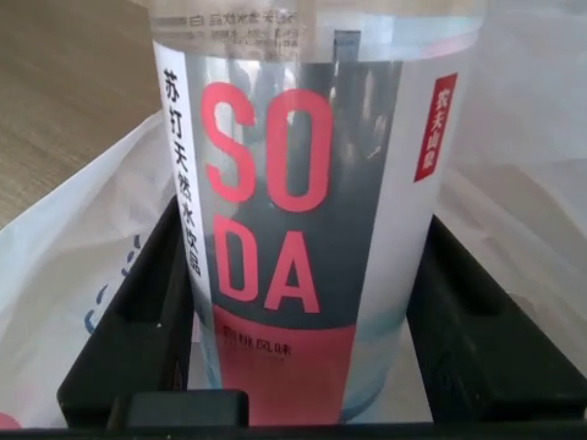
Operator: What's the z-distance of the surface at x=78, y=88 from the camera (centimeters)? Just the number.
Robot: 26.7
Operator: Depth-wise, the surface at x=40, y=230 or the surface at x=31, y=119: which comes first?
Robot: surface at x=40, y=230
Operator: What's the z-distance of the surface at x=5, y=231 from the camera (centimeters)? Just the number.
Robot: 18.8
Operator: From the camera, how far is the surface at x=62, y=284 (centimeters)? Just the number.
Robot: 17.9
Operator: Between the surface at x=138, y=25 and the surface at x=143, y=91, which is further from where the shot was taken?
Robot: surface at x=138, y=25
